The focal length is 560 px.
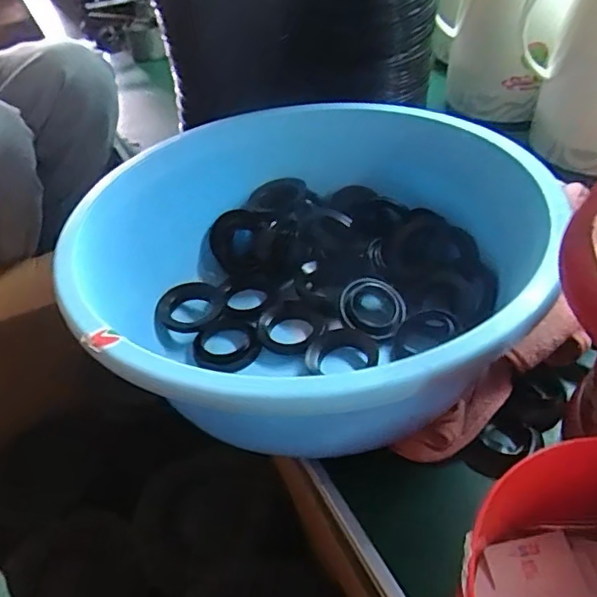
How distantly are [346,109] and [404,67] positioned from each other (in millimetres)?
73

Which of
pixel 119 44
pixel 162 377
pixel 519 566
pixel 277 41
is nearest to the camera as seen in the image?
pixel 162 377

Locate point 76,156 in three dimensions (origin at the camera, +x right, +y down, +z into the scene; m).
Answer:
(-0.328, -0.210, 0.833)

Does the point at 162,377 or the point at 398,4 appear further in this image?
the point at 398,4

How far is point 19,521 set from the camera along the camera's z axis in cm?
63.1

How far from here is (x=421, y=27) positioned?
1.797ft

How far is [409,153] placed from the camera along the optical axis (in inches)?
20.93

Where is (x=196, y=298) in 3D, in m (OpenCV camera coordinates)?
(-0.099, 0.000, 0.543)

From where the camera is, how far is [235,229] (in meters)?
0.562

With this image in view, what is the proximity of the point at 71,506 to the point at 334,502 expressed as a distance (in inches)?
15.01

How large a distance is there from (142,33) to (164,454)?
784 mm

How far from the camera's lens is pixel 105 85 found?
0.747 meters

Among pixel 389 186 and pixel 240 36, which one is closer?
pixel 389 186

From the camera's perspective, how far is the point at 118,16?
107.9 centimetres

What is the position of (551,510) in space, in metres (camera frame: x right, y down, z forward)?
(0.154, 0.130, 0.343)

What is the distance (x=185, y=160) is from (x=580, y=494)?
430 mm

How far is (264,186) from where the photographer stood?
57.5cm

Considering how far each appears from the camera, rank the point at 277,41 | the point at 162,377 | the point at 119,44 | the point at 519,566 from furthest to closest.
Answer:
the point at 119,44 > the point at 277,41 > the point at 519,566 > the point at 162,377

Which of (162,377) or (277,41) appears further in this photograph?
(277,41)

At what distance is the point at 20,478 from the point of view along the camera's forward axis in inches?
25.42

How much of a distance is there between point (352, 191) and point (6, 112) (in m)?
0.428

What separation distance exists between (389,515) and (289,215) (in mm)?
298

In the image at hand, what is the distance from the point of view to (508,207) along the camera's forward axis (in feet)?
1.495
